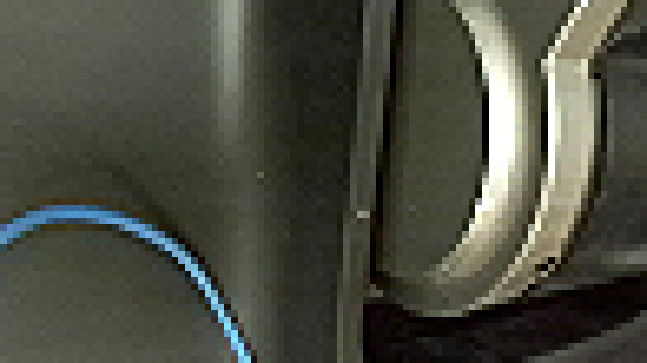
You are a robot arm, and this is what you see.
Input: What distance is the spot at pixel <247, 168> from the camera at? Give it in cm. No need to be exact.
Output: 21 centimetres
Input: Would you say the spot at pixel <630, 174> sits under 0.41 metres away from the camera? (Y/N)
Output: Y
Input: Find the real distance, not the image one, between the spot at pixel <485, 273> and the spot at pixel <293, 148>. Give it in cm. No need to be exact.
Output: 8 centimetres
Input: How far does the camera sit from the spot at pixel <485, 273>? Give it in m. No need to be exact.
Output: 0.17 metres
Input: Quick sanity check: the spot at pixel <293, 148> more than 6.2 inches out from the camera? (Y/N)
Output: Y
